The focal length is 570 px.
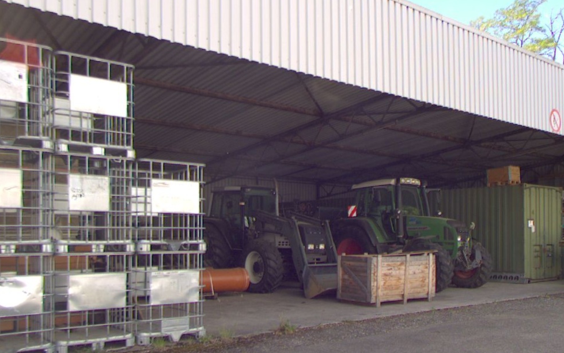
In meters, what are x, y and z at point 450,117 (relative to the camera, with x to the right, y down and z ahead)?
(5.61, -1.85, 19.38)

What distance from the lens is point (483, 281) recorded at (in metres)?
15.0

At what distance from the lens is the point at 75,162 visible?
324 inches

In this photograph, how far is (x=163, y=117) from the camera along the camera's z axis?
669 inches

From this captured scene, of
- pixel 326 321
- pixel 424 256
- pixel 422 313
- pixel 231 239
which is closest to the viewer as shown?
pixel 326 321

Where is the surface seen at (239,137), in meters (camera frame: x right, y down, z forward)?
(-1.48, -1.28, 20.01)

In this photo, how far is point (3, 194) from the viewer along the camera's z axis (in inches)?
244

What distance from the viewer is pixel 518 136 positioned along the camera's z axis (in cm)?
2256

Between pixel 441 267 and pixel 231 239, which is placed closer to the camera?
pixel 441 267

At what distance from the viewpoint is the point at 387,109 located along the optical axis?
1560cm

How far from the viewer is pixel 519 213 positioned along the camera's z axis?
17.1m

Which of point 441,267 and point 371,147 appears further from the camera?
point 371,147

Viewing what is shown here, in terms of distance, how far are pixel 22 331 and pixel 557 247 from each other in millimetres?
16292

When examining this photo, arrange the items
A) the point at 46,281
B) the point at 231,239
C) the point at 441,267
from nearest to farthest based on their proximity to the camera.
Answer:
the point at 46,281 < the point at 441,267 < the point at 231,239

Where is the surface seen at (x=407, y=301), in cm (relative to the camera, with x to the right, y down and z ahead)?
(257, 246, 1155)

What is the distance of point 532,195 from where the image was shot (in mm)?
17262

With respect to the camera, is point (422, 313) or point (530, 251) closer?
point (422, 313)

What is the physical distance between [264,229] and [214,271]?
98.0 inches

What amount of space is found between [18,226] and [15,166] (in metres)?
0.89

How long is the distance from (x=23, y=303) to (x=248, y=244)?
8.15 m

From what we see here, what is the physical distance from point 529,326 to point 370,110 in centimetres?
1005

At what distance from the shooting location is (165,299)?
7261 mm

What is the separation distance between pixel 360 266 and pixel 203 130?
9.07 m
